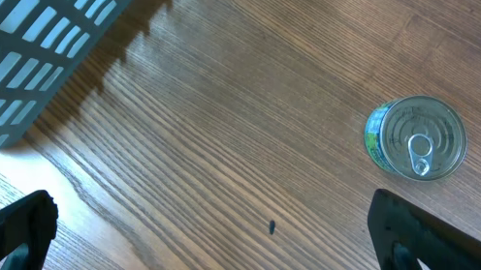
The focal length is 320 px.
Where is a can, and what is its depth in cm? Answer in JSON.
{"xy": [416, 134], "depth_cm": 27.3}
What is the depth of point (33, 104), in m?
0.266
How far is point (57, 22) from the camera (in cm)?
21.3
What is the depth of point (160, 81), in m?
0.315
